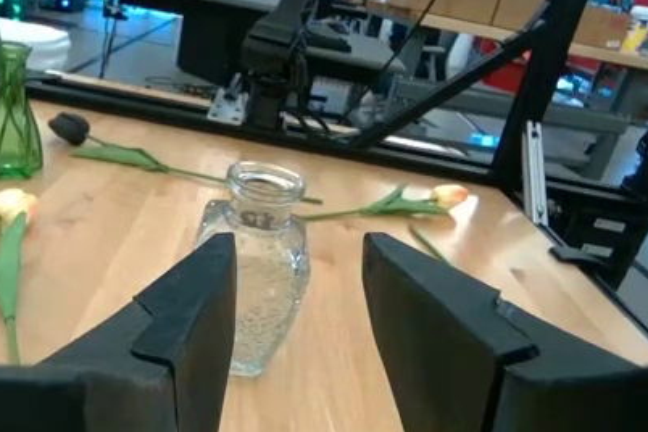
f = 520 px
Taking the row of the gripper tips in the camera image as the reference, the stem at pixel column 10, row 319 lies below it.
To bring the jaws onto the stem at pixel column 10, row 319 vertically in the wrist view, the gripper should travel 14.2 cm down.
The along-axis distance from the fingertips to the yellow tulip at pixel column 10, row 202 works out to 28.4 cm.
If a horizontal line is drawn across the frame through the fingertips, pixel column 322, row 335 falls below it.
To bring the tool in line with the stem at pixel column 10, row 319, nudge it left.
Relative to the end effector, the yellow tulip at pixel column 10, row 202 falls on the left.
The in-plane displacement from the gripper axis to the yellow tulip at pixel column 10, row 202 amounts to 20.4 cm left and 10.6 cm down.
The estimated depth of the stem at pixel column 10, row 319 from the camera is 32.6 cm.
